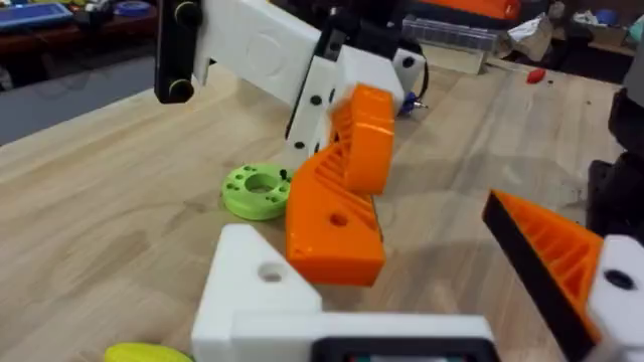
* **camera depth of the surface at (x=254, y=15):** 0.260 m
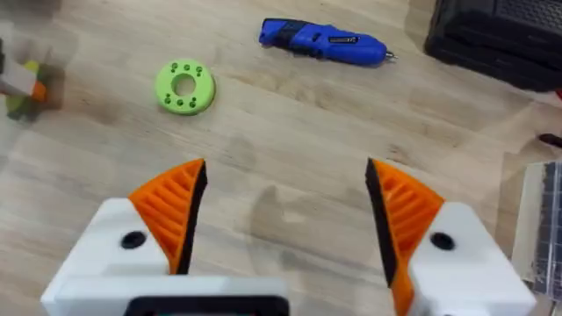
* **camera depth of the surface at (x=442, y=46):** 0.521 m
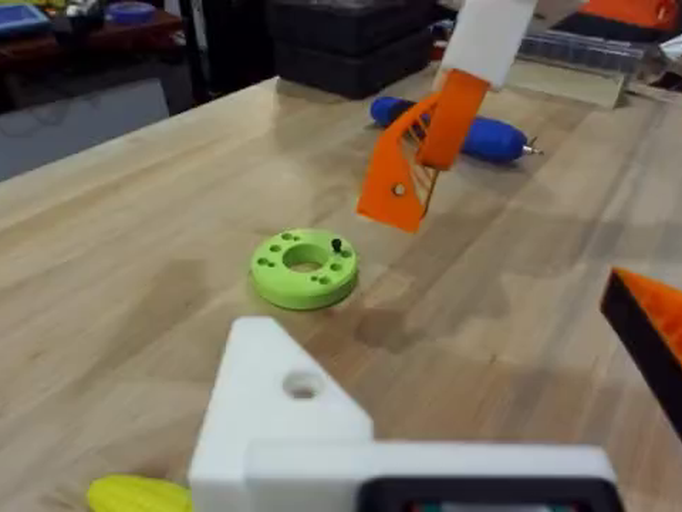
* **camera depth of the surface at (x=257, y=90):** 0.801 m
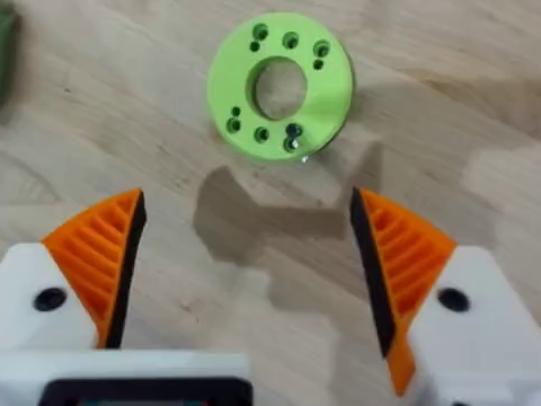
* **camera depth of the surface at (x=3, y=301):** 0.129 m
